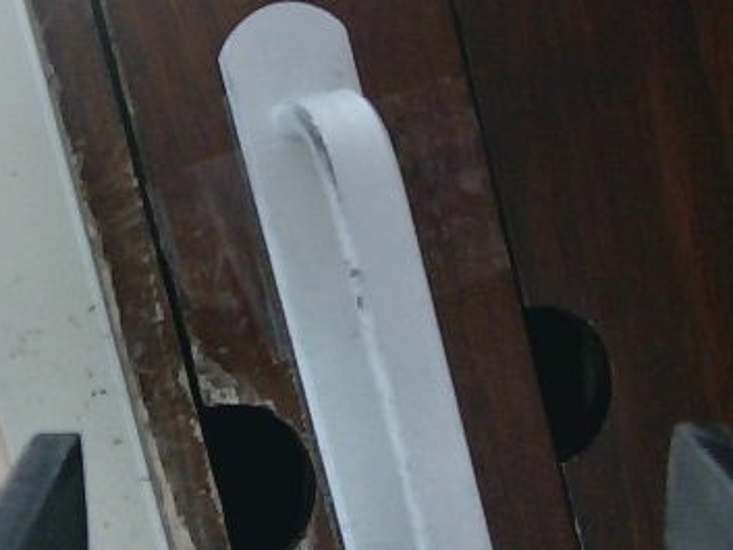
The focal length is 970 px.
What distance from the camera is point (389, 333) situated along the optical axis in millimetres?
186

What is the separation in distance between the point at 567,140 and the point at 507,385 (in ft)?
0.20

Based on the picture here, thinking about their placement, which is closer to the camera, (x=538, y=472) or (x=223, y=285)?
(x=223, y=285)

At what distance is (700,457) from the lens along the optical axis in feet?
0.45

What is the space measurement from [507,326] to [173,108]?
94 mm

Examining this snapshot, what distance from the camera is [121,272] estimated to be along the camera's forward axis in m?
0.20

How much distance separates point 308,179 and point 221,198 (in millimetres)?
20

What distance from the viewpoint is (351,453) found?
0.708 ft

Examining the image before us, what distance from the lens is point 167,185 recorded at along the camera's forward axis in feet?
0.67

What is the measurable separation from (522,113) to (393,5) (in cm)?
4.1

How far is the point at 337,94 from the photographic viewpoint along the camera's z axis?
0.19 metres

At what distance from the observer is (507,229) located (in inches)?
9.19

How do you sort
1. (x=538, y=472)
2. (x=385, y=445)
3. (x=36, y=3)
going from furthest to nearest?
(x=538, y=472) → (x=385, y=445) → (x=36, y=3)

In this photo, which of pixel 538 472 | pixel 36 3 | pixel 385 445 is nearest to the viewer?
pixel 36 3

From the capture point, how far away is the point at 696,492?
0.14 metres

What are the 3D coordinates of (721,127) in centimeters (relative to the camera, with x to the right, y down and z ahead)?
(8.9, -3.7, 24.9)

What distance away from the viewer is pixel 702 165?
248mm

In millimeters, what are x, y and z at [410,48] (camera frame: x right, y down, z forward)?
(10, -52, 220)

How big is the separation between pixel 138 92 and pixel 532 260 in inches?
3.97

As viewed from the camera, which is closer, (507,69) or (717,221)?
(507,69)

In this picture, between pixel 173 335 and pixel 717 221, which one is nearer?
pixel 173 335

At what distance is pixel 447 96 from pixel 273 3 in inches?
1.81

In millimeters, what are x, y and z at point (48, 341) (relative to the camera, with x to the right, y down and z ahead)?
(-68, 14, 206)
